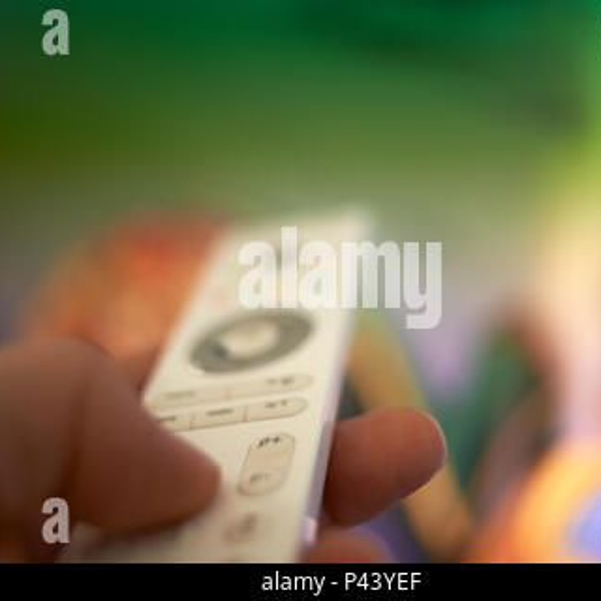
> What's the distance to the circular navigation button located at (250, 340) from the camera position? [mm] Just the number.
319
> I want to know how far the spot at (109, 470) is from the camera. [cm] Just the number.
25.9
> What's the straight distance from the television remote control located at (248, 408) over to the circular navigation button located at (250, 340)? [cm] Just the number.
3.3
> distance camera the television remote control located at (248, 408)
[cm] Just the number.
28.9
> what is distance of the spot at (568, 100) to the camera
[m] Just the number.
0.329
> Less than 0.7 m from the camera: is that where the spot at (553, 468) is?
yes
